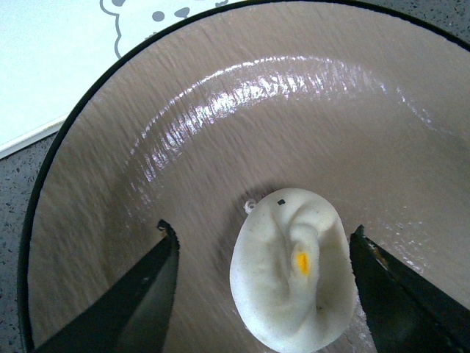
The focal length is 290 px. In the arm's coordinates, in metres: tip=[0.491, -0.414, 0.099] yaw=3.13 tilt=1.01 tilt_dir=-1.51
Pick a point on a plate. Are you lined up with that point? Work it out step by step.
Plate: at (221, 132)
Where the gripper would land, going straight down: (260, 247)
Offset right in the picture ≈ -0.018 m
Offset up in the picture ≈ 0.060 m
Picture right, in the arm's axes = (cos(yaw), sin(yaw)) = (cos(3.13), sin(3.13)) = (-1.000, 0.012)
Picture up, in the arm's axes = (-sin(yaw), cos(yaw)) = (-0.012, -1.000)
Move = offset right × picture right + offset up × picture up = -0.018 × (-1.000, 0.012) + 0.060 × (-0.012, -1.000) = (0.017, -0.060) m
Goal = tip + move = (0.491, -0.414) + (0.017, -0.060) = (0.508, -0.474) m
Distance to move = √(0.017² + (-0.060)²) = 0.062 m
Lined up (within 0.02 m)? 0.062 ≥ 0.02, so no
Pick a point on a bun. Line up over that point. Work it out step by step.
Bun: at (290, 268)
Where the gripper would land, going straight down: (260, 247)
Offset right in the picture ≈ 0.010 m
Offset up in the picture ≈ -0.008 m
Picture right, in the arm's axes = (cos(yaw), sin(yaw)) = (cos(3.13), sin(3.13)) = (-1.000, 0.012)
Picture up, in the arm's axes = (-sin(yaw), cos(yaw)) = (-0.012, -1.000)
Move = offset right × picture right + offset up × picture up = 0.010 × (-1.000, 0.012) + (-0.008) × (-0.012, -1.000) = (-0.010, 0.008) m
Goal = tip + move = (0.491, -0.414) + (-0.010, 0.008) = (0.481, -0.406) m
Distance to move = √((-0.010)² + 0.008²) = 0.013 m
Lined up before moving (within 0.02 m)? 0.013 < 0.02, so yes
